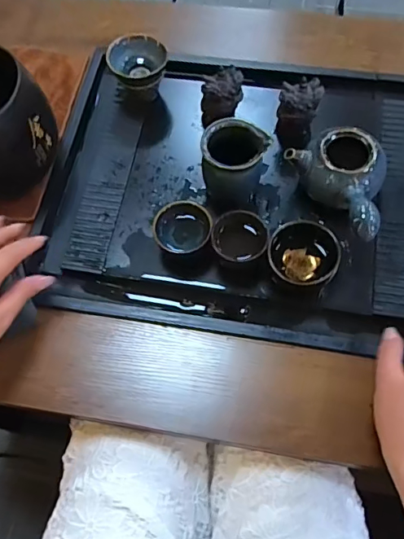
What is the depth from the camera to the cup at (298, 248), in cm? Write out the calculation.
Opposite edges: (267, 255), (341, 255)
Physical size across the view ≈ 7.9 cm
Apparent size = 341 − 267 = 74 px
Focal length ≈ 470 px
Distance = focal length × physical size / apparent size = 470 × 7.9 / 74 = 50.2 cm
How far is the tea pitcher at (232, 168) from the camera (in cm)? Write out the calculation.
Opposite edges: (235, 117), (235, 208)
Physical size across the view ≈ 10.2 cm
Apparent size = 208 − 117 = 91 px
Distance = focal length × physical size / apparent size = 470 × 10.2 / 91 = 52.7 cm
